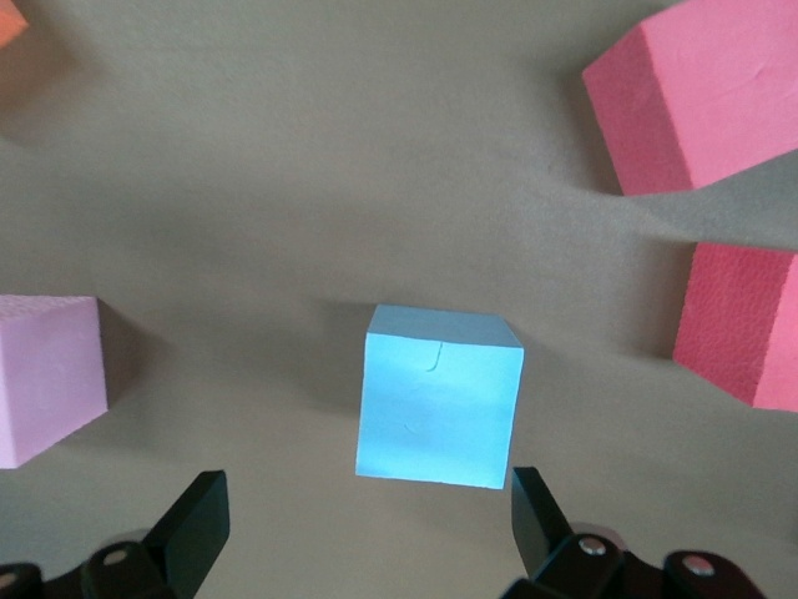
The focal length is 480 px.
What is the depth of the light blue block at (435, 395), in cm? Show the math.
Actual span ≈ 5.8 cm
Edges: (363, 389), (515, 403)
Span in pixels = √((515 − 363)² + (403 − 389)²) = 153 px
Distance from the camera = focal length × actual span ÷ span in pixels = 480 × 5.8 ÷ 153 = 18.2 cm
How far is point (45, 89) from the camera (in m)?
0.224
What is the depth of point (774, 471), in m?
0.247
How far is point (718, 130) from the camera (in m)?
0.166
